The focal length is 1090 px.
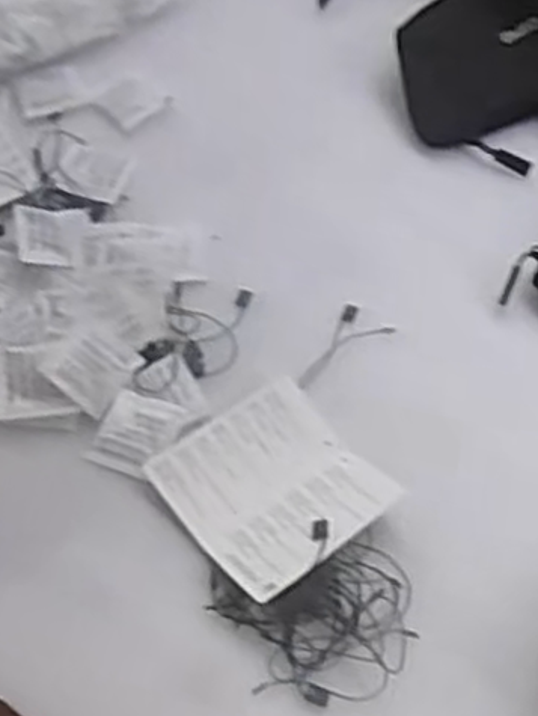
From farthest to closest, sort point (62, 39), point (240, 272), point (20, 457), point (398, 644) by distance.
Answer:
point (62, 39) → point (240, 272) → point (20, 457) → point (398, 644)

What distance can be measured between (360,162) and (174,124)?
0.115 metres

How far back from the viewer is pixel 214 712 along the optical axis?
492mm

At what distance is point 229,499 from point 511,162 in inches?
10.91

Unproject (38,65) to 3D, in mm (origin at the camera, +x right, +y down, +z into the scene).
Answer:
(-139, -178, 696)

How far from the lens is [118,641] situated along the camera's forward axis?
505mm

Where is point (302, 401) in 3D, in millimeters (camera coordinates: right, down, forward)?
(17, 23, 566)

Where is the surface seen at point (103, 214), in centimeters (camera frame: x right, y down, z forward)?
(-9.1, -7.9, 62.7)

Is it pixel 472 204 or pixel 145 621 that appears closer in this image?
pixel 145 621

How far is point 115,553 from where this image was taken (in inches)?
20.67

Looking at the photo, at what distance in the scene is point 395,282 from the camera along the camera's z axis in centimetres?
61.2

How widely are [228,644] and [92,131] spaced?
1.077 ft

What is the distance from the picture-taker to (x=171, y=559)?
1.713 ft

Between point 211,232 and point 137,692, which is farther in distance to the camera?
point 211,232

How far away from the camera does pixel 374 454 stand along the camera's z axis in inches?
21.58

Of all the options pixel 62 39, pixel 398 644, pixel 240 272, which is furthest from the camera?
pixel 62 39

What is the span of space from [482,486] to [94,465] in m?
0.193

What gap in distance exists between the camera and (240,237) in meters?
0.632

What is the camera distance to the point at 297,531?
1.714 feet

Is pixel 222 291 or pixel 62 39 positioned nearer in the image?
pixel 222 291

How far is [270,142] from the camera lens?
678mm

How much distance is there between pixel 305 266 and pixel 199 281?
0.196 feet

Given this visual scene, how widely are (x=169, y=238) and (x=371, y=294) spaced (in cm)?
11.6
